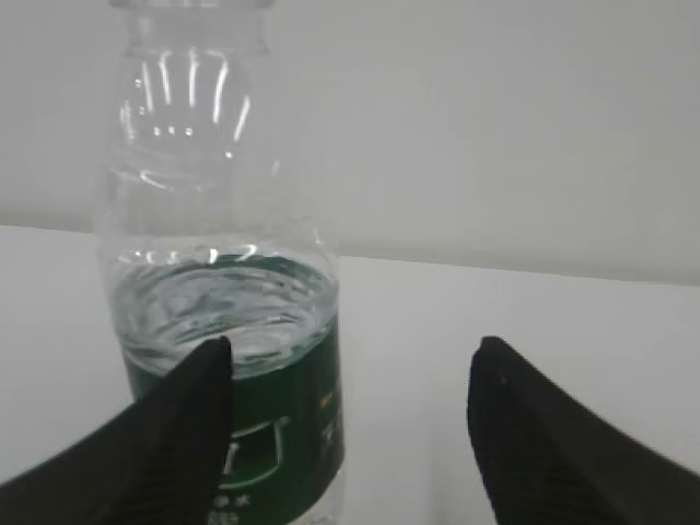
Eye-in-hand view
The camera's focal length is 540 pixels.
From the lens, point (511, 214) is about 349 millimetres away.
The actual distance between point (258, 206) and point (90, 477) is close to 301 millimetres.
Of point (90, 477) and point (576, 286), nearest the camera position is point (90, 477).
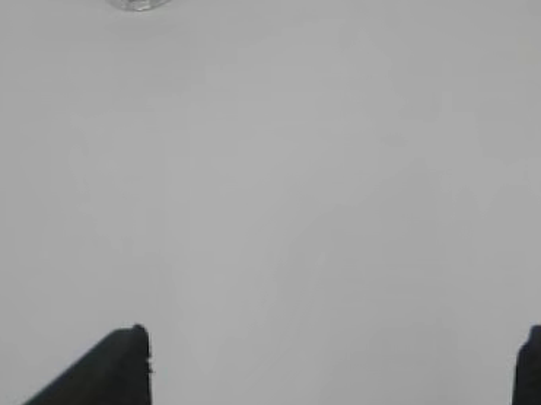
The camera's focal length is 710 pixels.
From the lens, point (535, 150) is about 431 millimetres away.
The actual distance between point (371, 171) and point (467, 179) is close to 58 millimetres.
Of point (266, 341) and point (371, 171), nearest the camera position is point (266, 341).
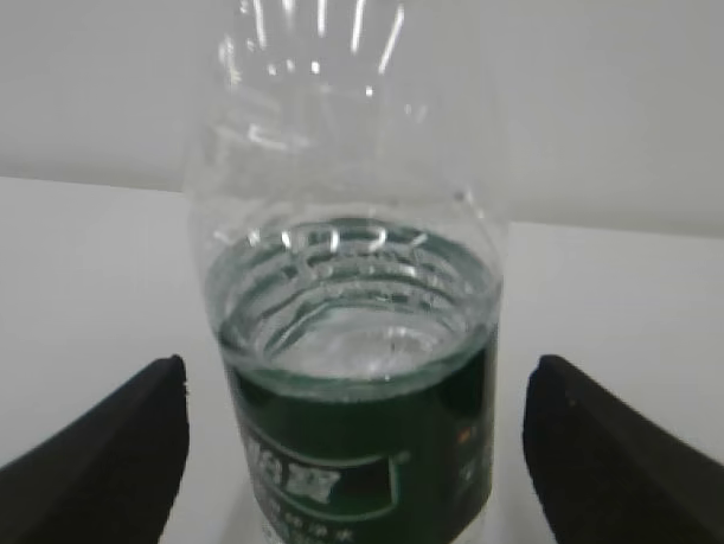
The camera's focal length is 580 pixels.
From the lens, point (549, 108) is about 291 millimetres away.
The actual distance between point (665, 500) and point (115, 23) is close to 338 millimetres.
Of point (665, 500) and point (505, 197), nearest the camera position is point (665, 500).
